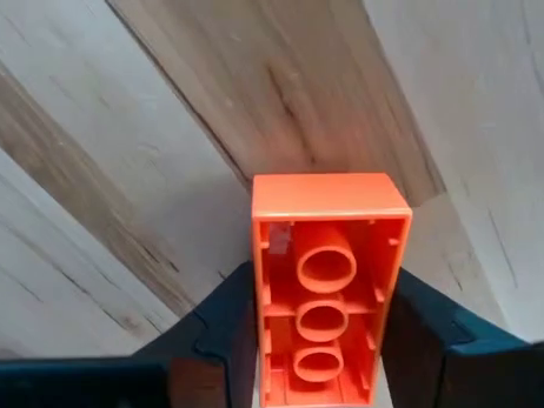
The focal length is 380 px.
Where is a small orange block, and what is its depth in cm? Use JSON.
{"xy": [331, 219], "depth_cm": 7.2}
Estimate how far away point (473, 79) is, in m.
0.083
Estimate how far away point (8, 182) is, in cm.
9.3
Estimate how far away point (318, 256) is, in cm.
8.4
